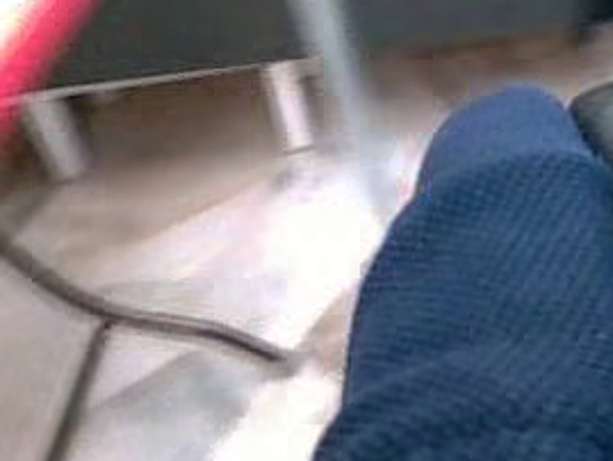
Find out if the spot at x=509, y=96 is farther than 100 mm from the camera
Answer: no
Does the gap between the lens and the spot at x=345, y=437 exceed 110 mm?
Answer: no
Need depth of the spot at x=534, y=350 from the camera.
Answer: 63 mm, roughly.
